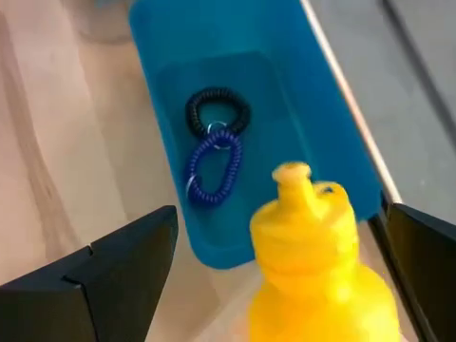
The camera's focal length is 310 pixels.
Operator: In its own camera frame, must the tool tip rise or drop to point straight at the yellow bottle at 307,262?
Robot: down
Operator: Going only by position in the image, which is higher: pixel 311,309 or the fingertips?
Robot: the fingertips
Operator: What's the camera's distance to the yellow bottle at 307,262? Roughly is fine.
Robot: approximately 5 inches
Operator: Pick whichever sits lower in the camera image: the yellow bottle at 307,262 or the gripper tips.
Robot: the yellow bottle at 307,262
